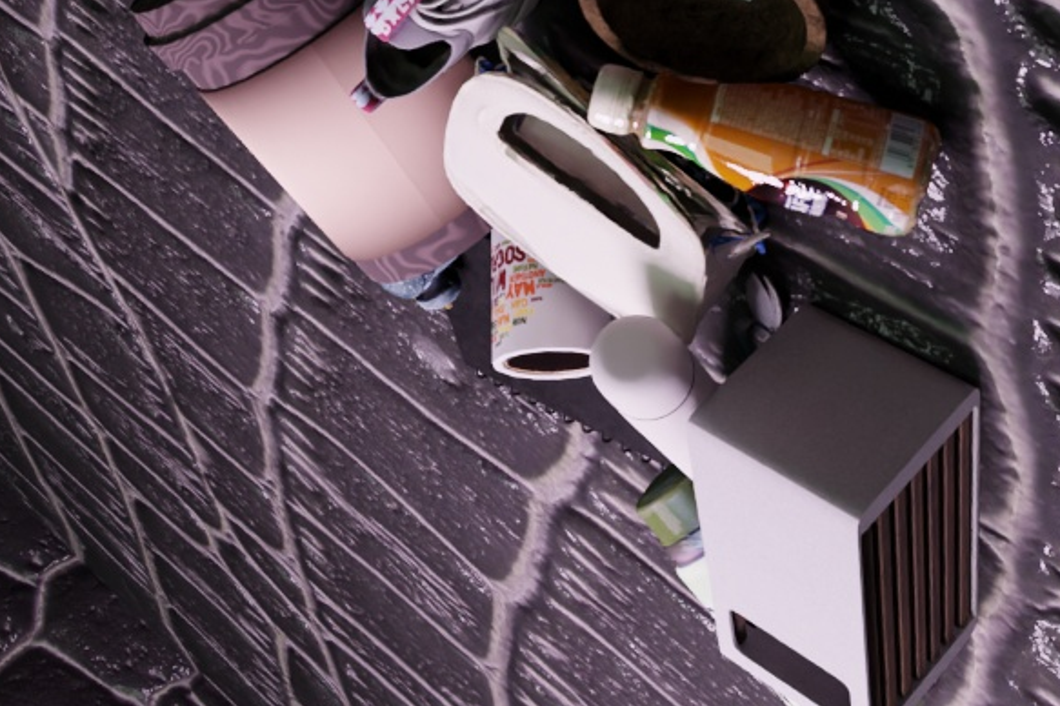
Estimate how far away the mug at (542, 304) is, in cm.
106.6
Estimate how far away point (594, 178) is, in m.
0.886
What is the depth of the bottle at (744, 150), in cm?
81.1
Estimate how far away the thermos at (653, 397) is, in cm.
97.3
